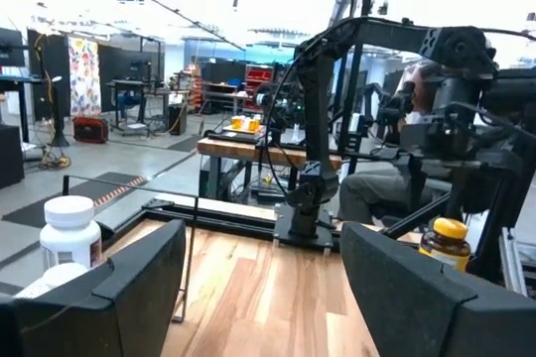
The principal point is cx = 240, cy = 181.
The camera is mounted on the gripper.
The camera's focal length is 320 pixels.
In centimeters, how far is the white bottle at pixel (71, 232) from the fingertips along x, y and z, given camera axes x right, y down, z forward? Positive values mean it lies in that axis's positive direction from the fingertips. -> (-19.7, 3.8, 24.6)
